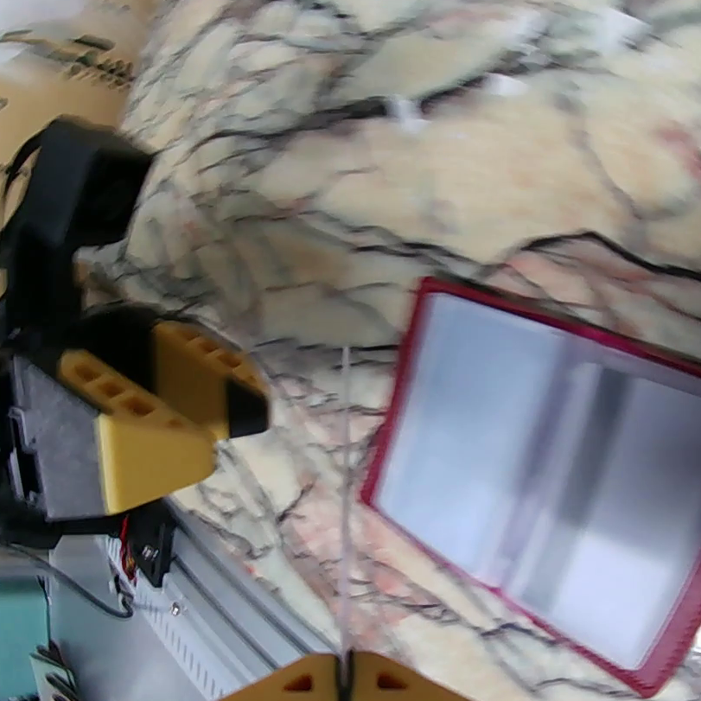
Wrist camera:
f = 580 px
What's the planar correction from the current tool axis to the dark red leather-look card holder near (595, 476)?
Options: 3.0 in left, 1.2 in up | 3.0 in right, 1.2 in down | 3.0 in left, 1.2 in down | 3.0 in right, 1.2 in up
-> 3.0 in right, 1.2 in down
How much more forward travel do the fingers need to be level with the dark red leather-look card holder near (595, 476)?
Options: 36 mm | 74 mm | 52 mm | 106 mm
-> 74 mm
